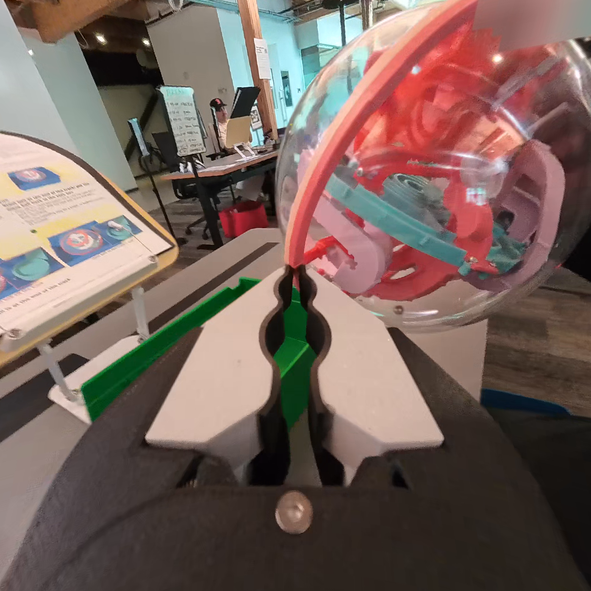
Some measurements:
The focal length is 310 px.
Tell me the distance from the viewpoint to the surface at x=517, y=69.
10.8 centimeters
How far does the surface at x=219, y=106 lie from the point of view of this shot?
378.8 centimeters
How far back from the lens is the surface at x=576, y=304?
148.1 centimeters
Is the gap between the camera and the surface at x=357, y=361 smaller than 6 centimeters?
nope
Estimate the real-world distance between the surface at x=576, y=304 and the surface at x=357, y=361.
194.9 centimeters
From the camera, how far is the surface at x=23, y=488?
36.6 centimeters
